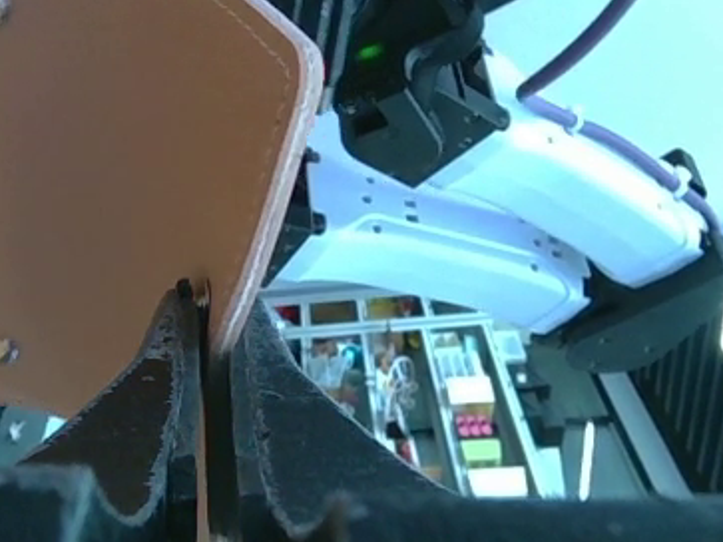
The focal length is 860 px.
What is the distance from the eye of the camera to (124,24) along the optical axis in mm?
133

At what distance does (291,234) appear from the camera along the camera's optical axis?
461mm

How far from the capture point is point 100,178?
0.148m

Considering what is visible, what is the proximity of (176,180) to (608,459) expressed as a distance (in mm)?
5359

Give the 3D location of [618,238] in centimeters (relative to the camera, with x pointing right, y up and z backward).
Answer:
(14.0, 1.9, -50.5)

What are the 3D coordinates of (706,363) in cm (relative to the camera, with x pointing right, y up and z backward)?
(175.6, -46.9, -483.0)

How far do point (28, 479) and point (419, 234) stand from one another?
46.4cm

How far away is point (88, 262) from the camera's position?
0.513 ft

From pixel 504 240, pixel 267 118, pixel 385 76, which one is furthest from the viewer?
pixel 504 240

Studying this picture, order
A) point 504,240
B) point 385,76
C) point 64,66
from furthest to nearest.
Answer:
1. point 504,240
2. point 385,76
3. point 64,66

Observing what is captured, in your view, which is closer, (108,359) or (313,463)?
(313,463)

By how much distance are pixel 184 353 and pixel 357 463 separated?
0.037 metres

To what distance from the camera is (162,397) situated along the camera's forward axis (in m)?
0.095

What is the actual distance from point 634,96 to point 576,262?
12.41 inches

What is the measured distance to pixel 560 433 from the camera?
17.328 ft

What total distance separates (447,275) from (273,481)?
1.463ft

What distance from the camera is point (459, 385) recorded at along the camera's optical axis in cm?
531.7

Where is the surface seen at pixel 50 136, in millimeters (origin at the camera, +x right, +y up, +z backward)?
(-57, 24, -150)

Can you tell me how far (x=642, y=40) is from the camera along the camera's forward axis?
77.1 centimetres

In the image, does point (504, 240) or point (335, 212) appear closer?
point (335, 212)

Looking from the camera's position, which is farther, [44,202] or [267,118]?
[44,202]

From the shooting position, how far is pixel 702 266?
0.520 metres

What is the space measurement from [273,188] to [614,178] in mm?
387
